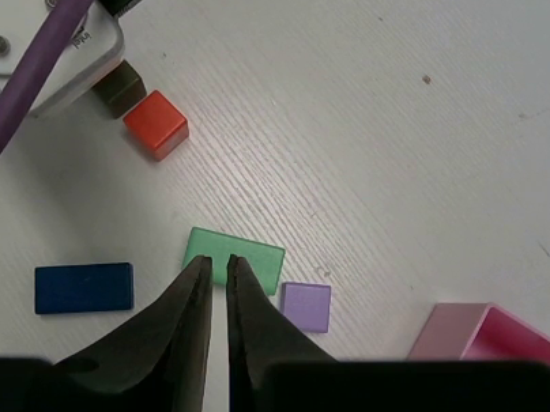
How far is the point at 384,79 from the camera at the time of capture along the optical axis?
1.266ft

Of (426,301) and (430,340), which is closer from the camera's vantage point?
(430,340)

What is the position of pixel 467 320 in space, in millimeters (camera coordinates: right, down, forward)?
(108, 64, 305)

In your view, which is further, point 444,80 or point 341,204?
point 444,80

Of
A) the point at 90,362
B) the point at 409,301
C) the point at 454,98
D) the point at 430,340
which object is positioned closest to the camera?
the point at 90,362

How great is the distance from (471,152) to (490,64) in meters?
0.070

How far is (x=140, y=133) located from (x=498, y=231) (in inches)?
9.87

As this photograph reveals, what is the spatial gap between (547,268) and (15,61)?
35.7cm

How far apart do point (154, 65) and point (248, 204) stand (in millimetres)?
118

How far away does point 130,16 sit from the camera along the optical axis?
374 mm

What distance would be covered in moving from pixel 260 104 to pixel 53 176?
14.9 cm

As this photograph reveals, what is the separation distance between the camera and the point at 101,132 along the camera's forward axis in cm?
35.7

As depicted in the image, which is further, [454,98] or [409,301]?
[454,98]

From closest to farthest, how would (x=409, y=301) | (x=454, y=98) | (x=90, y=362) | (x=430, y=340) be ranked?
1. (x=90, y=362)
2. (x=430, y=340)
3. (x=409, y=301)
4. (x=454, y=98)

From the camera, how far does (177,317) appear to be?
97 millimetres

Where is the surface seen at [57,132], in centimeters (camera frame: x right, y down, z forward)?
(-14.8, -5.0, 35.4)

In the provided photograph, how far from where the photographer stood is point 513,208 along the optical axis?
0.380m

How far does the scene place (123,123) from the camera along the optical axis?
0.360m

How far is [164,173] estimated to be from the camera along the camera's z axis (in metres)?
0.357

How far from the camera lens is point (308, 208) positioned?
364mm

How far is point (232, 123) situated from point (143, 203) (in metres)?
0.082

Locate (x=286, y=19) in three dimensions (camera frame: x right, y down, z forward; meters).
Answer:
(0.008, -0.134, 0.386)

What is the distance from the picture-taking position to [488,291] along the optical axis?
368 millimetres
